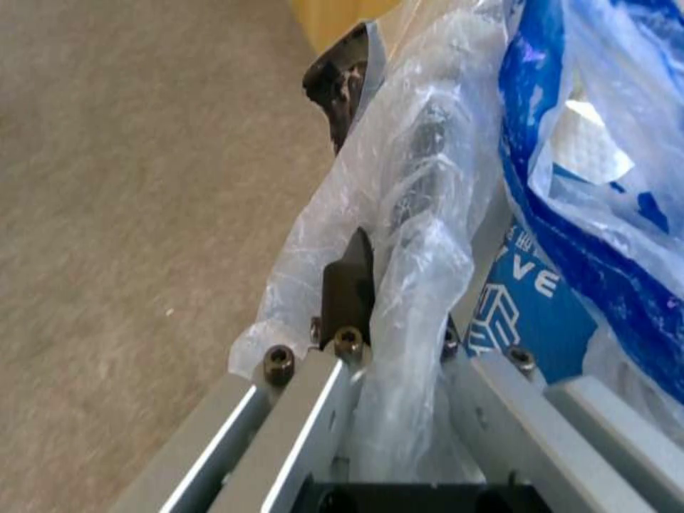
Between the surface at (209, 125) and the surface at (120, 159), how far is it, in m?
approx 0.124 m

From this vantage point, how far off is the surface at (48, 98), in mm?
Estimated at 503 mm.

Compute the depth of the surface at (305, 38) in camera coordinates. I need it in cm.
Around 58.6 cm.

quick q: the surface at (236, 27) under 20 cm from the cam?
No.

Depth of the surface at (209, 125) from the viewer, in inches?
20.2 in, roughly.

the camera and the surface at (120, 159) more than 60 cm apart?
No.

